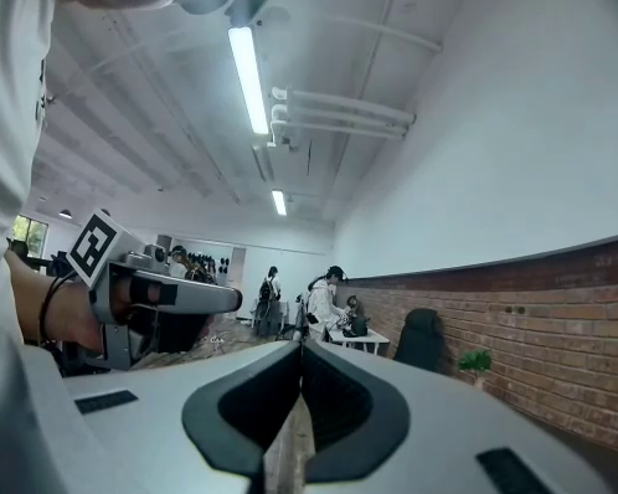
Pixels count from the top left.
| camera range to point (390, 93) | 1.49 m |
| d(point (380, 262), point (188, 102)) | 3.33 m |
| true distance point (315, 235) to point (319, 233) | 0.11 m |
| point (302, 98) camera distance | 1.40 m |
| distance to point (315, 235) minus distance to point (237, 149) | 2.25 m |
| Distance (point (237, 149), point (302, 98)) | 2.13 m |
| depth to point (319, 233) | 5.31 m |
